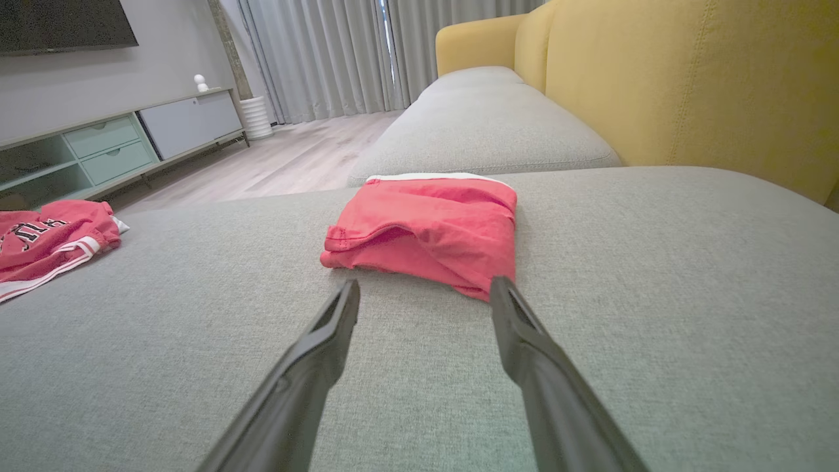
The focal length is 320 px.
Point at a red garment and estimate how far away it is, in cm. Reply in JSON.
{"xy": [427, 223], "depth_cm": 22.1}
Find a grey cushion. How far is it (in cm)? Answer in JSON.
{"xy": [677, 257], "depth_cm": 24.2}
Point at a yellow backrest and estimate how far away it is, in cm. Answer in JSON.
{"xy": [697, 79], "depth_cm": 45.7}
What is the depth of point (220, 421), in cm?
18.5
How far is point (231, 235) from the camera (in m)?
0.368
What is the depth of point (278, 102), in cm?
370.0
